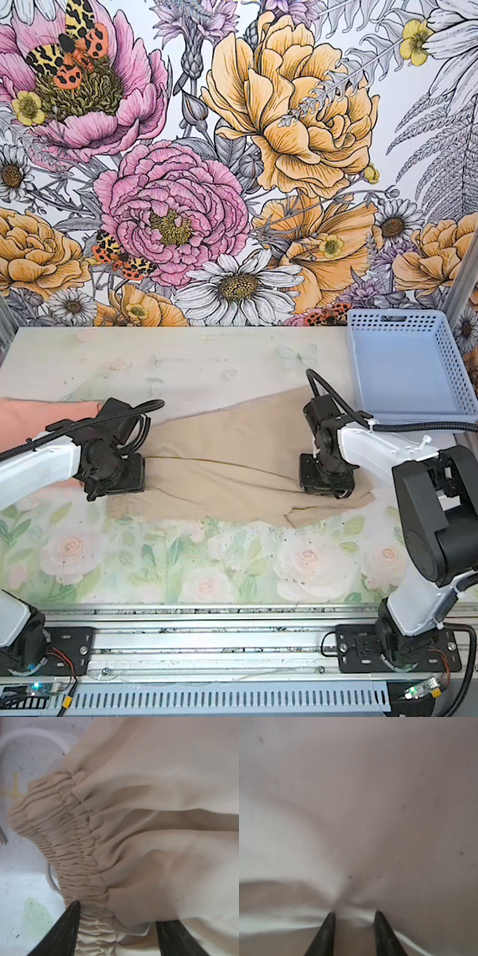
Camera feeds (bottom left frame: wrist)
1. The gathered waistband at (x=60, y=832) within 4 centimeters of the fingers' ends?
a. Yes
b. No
b. No
